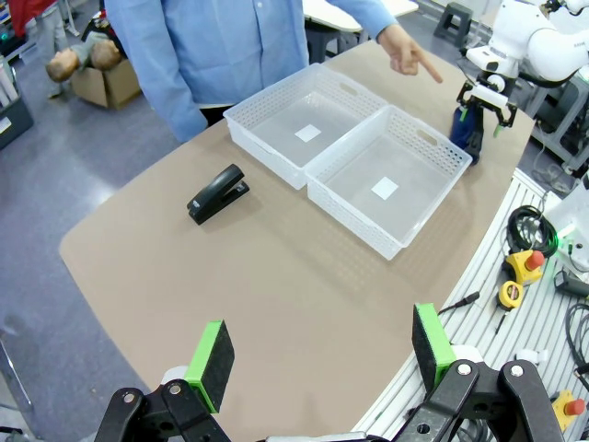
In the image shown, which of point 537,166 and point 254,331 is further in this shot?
point 537,166

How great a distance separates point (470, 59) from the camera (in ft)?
1.904

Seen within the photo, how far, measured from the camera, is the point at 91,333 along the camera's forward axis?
4.251 ft

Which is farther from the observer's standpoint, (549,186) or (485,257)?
(549,186)

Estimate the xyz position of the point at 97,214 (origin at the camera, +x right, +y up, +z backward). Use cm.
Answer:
(-39.1, 2.4, -57.5)

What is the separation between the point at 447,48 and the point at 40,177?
3784 mm

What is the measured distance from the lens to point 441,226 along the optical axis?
0.610 m

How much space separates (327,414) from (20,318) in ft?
5.686

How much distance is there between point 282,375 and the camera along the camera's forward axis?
1.502ft

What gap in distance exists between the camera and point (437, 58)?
96.6 centimetres

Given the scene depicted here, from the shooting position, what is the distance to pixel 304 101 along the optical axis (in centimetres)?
76.7

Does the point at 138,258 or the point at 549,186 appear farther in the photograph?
the point at 549,186

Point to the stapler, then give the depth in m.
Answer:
[218, 192], 0.561 m

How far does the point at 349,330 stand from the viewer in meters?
0.500

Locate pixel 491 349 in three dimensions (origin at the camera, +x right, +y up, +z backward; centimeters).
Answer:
(43.1, -27.1, -61.6)

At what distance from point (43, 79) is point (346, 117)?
331.5 cm

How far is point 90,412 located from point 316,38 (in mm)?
2150

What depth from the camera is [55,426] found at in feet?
3.366
